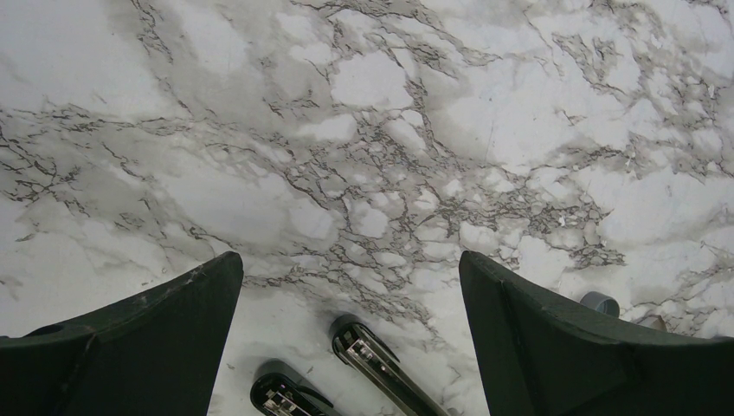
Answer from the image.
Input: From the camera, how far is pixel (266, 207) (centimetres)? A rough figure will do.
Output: 25 centimetres
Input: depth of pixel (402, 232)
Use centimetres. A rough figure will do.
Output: 28 centimetres
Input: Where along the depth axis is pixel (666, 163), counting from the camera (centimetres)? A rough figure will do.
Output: 35 centimetres
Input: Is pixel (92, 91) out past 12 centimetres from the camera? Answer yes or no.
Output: yes
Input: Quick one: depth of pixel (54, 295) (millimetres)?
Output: 221 millimetres
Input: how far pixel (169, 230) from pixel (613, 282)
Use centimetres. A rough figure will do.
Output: 38 centimetres
